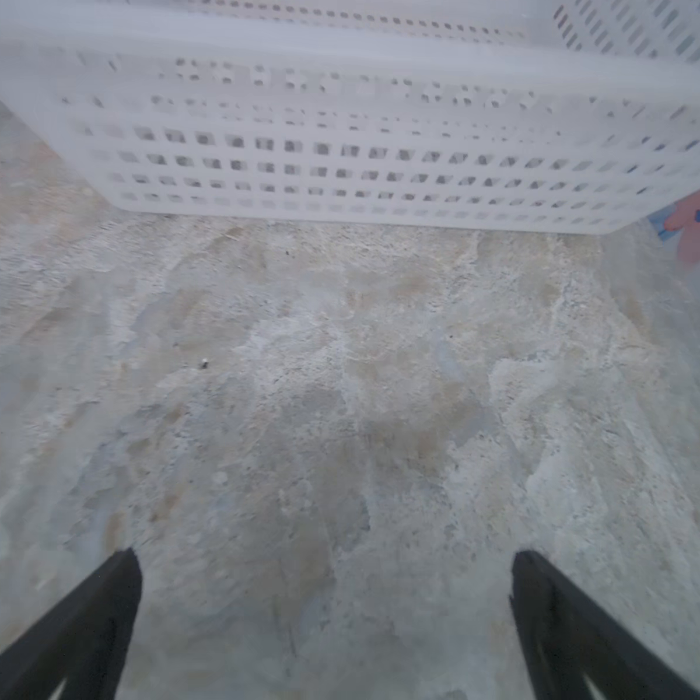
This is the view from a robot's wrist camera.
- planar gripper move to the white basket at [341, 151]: Right 0.00 m, up 0.08 m.
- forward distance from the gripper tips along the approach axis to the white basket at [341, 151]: 0.11 m.
